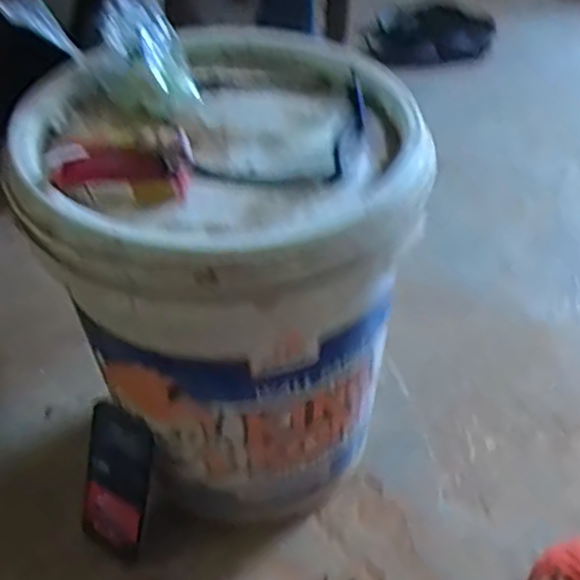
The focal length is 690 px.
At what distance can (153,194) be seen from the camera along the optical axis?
1.645 ft

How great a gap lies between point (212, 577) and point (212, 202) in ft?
1.265

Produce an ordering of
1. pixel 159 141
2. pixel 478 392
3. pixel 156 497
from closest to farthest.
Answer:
pixel 159 141, pixel 156 497, pixel 478 392

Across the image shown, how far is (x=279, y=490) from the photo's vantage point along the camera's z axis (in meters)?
0.663

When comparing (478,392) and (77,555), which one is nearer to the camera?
(77,555)

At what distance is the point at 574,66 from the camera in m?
1.407

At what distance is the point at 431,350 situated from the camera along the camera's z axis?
2.865 feet

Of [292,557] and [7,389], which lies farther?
[7,389]

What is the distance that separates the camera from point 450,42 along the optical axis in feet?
4.589

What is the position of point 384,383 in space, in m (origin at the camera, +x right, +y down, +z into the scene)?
(0.113, 0.112, 0.814)

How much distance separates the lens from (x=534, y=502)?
27.78 inches

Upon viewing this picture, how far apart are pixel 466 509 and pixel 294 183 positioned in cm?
40.6

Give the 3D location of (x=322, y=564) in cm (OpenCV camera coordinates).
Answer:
(3.2, 27.2, 66.0)

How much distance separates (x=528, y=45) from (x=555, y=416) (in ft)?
3.012

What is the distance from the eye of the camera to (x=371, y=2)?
143.4 cm

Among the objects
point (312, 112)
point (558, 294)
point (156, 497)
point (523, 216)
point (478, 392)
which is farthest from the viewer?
point (523, 216)

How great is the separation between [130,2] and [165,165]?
0.542ft

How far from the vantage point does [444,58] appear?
140.3cm

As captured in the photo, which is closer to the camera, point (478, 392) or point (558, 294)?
point (478, 392)

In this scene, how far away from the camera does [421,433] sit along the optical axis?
2.562 feet

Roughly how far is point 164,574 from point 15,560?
0.151 meters

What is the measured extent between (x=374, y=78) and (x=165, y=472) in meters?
0.391

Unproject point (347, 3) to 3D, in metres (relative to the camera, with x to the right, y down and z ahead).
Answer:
(0.110, -0.524, 1.368)
